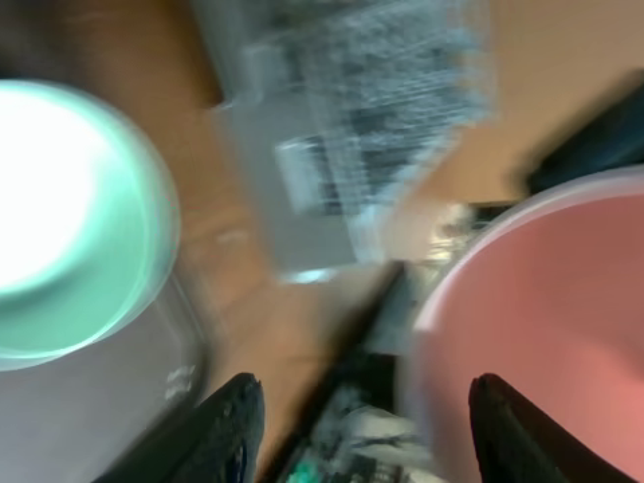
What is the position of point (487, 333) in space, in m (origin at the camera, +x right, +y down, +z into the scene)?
(0.045, 0.025, 0.113)

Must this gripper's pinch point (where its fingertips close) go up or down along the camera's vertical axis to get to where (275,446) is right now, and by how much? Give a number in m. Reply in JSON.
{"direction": "down", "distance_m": 0.154}

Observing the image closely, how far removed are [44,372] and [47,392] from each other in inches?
0.44

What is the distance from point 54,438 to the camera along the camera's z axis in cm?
25.4

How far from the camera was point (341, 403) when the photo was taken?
1.557ft

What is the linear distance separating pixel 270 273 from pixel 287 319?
52 millimetres

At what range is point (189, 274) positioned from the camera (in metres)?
0.335

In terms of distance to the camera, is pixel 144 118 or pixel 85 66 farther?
pixel 144 118

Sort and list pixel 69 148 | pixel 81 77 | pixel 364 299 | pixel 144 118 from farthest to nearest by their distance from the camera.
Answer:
pixel 364 299 > pixel 144 118 > pixel 81 77 > pixel 69 148

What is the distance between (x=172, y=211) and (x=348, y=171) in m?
0.130

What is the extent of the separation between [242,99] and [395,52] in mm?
306

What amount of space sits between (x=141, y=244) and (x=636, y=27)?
77.9 centimetres

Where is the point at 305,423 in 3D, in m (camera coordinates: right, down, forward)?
(-0.016, 0.181, 0.437)

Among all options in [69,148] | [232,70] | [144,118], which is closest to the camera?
[69,148]

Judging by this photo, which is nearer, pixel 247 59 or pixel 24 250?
pixel 24 250

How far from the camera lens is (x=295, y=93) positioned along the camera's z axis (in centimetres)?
31.7

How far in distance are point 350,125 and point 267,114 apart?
0.187m

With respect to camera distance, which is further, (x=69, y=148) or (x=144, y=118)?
(x=144, y=118)

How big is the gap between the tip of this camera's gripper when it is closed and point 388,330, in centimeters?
49.0

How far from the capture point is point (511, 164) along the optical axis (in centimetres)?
81.8

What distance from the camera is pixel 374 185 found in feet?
1.656

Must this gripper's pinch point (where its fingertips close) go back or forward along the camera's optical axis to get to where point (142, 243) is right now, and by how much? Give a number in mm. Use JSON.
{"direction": "forward", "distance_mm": 152}

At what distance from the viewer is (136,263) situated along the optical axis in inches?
9.62

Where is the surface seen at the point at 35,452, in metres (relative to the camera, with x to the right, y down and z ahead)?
(-0.152, 0.113, 0.246)

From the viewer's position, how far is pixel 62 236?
255 mm

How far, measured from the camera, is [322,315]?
1.571ft

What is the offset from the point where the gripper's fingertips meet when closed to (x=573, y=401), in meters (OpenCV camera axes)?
(0.062, 0.011, 0.020)
